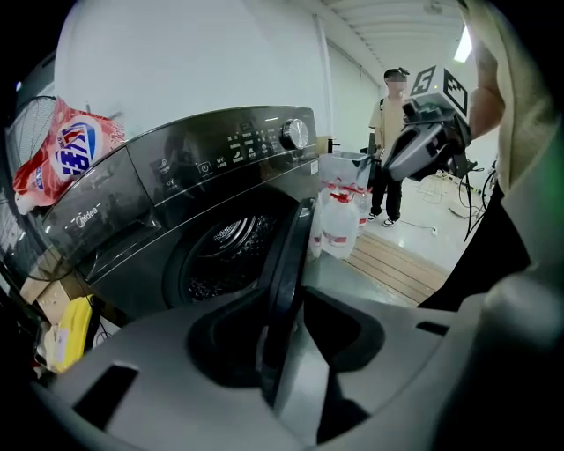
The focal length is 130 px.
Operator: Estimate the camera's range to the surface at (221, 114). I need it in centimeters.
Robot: 15.2 cm
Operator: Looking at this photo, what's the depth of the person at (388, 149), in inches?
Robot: 6.4 in
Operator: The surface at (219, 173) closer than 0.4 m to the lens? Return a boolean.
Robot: True
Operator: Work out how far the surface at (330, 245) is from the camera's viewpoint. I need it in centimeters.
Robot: 94.3 cm
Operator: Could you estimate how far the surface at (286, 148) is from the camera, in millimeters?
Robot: 257 mm
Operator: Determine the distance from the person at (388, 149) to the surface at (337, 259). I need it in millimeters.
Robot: 923 mm
